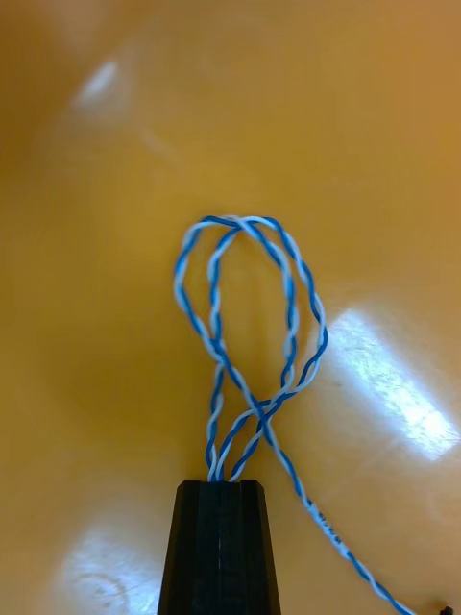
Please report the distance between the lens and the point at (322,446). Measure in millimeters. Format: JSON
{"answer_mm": 107}
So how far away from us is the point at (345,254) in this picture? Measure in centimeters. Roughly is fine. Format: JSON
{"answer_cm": 10}
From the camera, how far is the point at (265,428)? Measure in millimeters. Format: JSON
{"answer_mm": 105}
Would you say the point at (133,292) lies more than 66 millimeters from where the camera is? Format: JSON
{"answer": true}
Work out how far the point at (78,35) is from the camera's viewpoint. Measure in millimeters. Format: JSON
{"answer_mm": 86}
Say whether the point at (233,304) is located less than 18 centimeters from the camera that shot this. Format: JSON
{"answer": true}
